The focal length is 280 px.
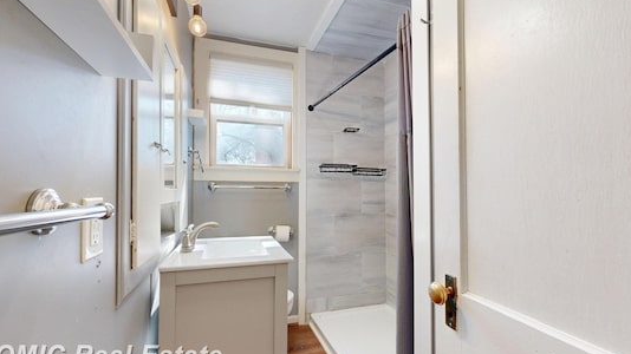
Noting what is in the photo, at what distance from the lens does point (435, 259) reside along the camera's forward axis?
799 mm

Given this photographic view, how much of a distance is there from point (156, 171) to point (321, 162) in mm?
1673

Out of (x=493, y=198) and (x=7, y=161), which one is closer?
(x=7, y=161)

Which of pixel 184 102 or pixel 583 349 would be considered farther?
pixel 184 102

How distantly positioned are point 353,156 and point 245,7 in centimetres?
157

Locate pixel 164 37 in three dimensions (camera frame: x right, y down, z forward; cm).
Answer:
(-75, -70, 142)

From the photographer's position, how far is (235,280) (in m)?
1.28

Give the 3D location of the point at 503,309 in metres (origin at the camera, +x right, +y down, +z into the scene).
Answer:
(0.41, 0.29, 0.59)

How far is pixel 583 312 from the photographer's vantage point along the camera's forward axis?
45cm

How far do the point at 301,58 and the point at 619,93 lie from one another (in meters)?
2.57

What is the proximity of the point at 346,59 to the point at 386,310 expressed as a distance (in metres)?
2.56

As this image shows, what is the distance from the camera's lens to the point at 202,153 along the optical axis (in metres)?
2.45

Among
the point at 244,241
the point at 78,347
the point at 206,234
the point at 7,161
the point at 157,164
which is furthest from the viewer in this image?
the point at 206,234

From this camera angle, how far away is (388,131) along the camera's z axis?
9.45 feet

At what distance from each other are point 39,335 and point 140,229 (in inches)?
20.3

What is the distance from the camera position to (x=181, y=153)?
6.05 feet

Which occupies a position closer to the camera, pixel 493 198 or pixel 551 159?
pixel 551 159

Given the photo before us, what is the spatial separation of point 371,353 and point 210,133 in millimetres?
2227

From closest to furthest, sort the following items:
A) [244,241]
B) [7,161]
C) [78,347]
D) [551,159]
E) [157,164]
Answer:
[7,161] → [551,159] → [78,347] → [157,164] → [244,241]

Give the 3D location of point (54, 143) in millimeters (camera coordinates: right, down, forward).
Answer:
(-503, -64, 547)

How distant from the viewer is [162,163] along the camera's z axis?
133 cm

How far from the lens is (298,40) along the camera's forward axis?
2628 mm

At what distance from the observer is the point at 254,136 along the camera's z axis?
2663 mm
